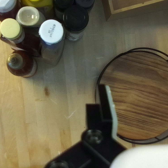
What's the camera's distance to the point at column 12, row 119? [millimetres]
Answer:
602 millimetres
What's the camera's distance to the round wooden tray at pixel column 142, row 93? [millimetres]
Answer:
610 millimetres
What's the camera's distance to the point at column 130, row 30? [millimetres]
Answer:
638 millimetres
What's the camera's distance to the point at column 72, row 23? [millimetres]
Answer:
496 millimetres
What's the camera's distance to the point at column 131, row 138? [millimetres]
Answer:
604 millimetres
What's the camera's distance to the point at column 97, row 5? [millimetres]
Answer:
631 millimetres
